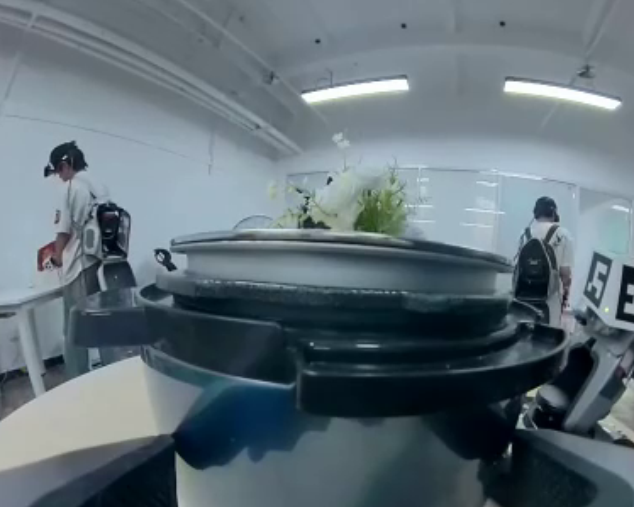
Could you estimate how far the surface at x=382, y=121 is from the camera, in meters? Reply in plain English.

3.86 m, roughly.

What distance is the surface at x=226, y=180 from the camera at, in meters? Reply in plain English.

About 3.75 m.

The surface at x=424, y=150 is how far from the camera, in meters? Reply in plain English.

About 3.57 m.

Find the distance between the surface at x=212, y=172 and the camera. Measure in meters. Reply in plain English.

The camera is 3.54 m from the surface at x=212, y=172.

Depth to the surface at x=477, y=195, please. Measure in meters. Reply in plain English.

I'd say 3.21 m.

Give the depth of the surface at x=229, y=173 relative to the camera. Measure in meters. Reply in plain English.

Estimated at 3.79 m.

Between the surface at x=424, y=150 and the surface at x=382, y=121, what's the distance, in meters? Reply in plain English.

About 0.82 m, straight-line.

